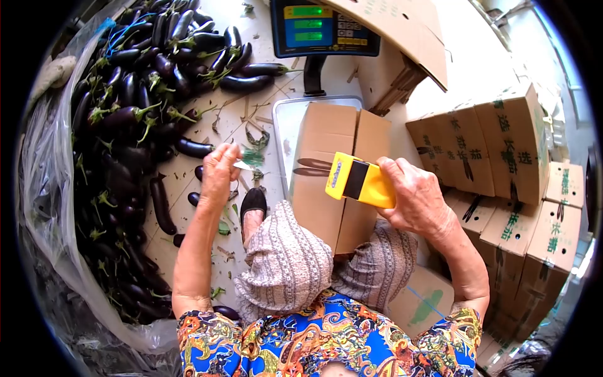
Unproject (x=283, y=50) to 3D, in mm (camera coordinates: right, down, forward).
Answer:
(-50, -289, 321)

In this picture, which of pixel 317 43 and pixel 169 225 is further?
pixel 169 225

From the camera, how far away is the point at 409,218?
0.788ft

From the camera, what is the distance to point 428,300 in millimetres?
610

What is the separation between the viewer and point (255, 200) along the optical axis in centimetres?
62.0

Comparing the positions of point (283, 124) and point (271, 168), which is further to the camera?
point (271, 168)

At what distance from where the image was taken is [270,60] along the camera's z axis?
593mm

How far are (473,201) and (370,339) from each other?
24.51 inches

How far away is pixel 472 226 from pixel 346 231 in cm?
46.1

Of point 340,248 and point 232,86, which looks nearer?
point 340,248

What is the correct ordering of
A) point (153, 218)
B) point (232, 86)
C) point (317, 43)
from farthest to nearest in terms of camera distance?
1. point (153, 218)
2. point (232, 86)
3. point (317, 43)

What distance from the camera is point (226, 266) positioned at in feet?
2.212

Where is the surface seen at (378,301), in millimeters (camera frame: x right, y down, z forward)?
(145, 227, 326)

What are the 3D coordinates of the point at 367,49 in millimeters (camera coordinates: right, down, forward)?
(138, -325, 342)

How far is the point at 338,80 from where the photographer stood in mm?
640

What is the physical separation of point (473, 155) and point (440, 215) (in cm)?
41.4

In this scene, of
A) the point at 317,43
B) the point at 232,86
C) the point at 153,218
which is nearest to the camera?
the point at 317,43

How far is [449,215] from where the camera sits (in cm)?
22.5

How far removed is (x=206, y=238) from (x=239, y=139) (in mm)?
393

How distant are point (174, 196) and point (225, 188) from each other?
45.1 cm

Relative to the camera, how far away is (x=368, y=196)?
27.0 centimetres

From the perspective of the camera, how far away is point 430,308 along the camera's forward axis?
56.6 centimetres

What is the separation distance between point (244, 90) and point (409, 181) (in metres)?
0.579
